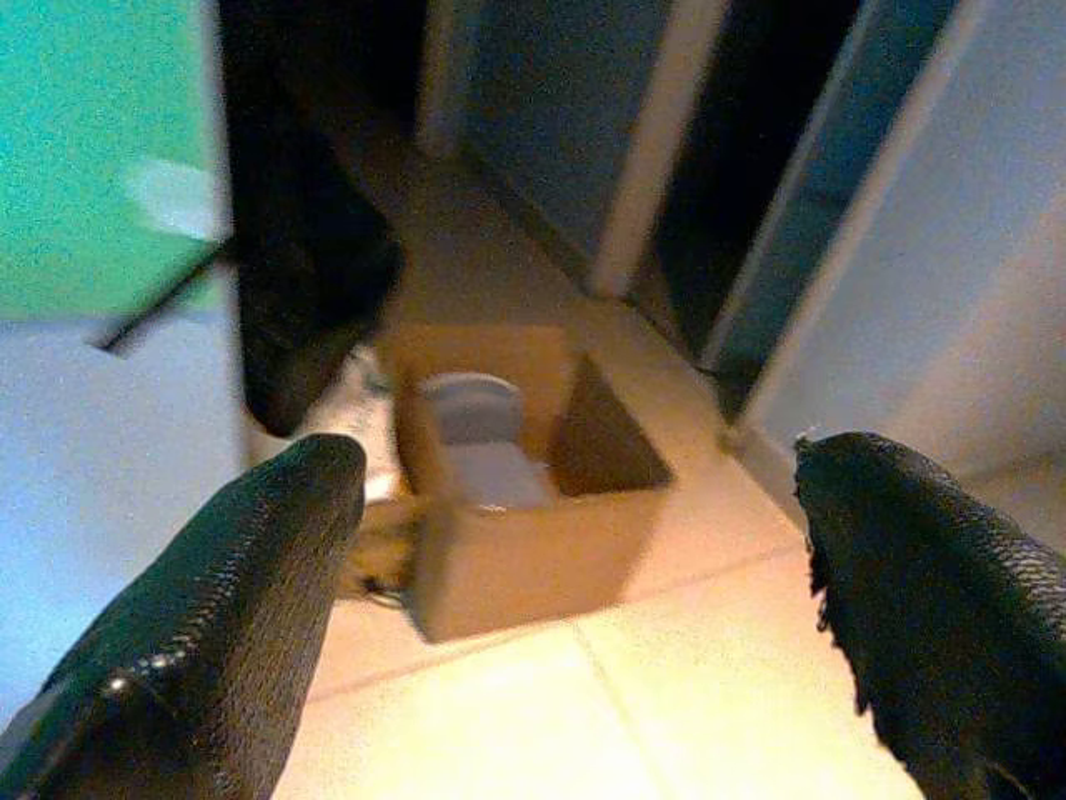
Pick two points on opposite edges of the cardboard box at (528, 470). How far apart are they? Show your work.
Real size ~ 33.2 cm
Edges: (414, 484), (659, 455)
Apparent size = sqrt((659 - 414)**2 + (484 - 455)**2) = 247 px
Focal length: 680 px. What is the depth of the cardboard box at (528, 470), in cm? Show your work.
Depth = focal length * real size / apparent size = 680 * 33.2 / 247 = 91.4 cm
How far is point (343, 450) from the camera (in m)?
0.100
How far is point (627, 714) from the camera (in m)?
0.899
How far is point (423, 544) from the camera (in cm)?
89.2
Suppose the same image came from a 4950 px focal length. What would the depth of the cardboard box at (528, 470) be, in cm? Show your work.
Depth = focal length * real size / apparent size = 4950 * 33.2 / 247 = 665.3 cm
